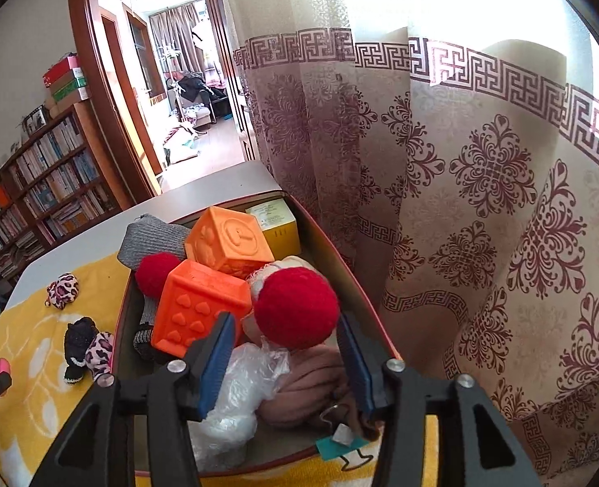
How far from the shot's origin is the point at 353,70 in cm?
26.9

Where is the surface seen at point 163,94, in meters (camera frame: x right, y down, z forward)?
(-2.265, -2.594, 3.274)

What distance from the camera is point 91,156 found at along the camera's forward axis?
3.380 ft

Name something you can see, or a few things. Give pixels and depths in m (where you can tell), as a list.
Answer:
- red pompom (296,307): 0.105 m
- curtain (474,178): 0.259 m
- grey sock (147,244): 0.194 m
- box (366,301): 0.148 m
- yellow carton (276,227): 0.239 m
- clear plastic bag (237,400)

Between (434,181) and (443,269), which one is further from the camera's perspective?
(443,269)

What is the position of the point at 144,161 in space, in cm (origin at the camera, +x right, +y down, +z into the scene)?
(-111.9, -61.4, 151.0)

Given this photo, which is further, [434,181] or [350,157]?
[350,157]

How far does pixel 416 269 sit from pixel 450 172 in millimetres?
171

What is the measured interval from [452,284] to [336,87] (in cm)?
37.7

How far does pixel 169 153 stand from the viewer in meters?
2.732

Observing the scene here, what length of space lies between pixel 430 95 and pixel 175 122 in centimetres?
404.3

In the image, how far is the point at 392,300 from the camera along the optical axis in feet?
1.430

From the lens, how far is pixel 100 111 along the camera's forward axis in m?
1.027

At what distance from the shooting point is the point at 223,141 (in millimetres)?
3046

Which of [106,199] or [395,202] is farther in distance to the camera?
[106,199]

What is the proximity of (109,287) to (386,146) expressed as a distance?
1.719 ft

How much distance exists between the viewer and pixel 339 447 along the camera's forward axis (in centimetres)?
8.3

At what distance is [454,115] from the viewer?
0.669ft
